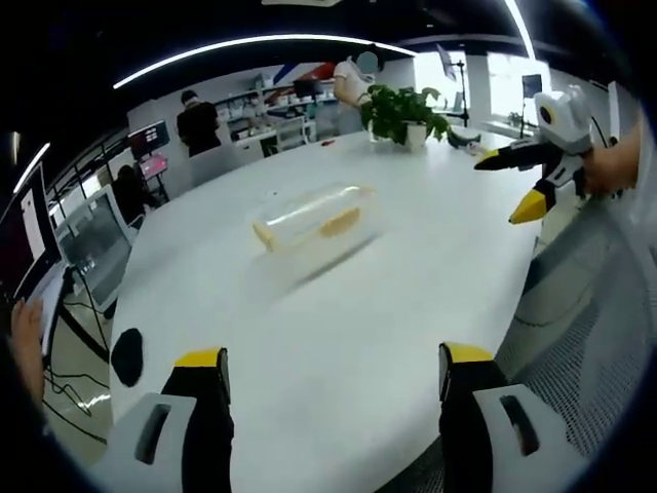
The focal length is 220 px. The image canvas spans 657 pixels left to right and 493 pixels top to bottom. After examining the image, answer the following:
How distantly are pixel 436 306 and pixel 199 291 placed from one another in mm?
349

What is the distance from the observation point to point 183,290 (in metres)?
0.309

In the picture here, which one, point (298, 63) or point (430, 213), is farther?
point (298, 63)

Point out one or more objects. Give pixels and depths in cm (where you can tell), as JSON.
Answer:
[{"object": "clear plastic food container", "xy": [311, 217]}, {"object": "potted plant", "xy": [406, 108], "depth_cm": 64.5}, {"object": "white round table", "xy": [339, 339], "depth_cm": 21.7}]

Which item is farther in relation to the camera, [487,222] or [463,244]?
[487,222]

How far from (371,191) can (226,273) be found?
0.271 m

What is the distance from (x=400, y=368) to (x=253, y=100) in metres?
5.369

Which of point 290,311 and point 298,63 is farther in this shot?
point 298,63

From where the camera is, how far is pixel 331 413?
15.3 centimetres

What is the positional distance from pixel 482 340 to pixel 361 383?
0.446ft

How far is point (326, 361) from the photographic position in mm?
198

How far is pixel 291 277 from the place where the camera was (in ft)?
0.993

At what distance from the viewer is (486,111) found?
11.598 feet

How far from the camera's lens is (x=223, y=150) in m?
0.971

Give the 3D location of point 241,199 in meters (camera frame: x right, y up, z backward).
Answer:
(-0.276, 0.141, -0.597)

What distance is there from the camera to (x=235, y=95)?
3580mm

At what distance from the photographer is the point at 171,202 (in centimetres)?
81.7

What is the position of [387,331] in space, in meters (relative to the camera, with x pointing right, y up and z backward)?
(0.056, -0.089, -0.215)
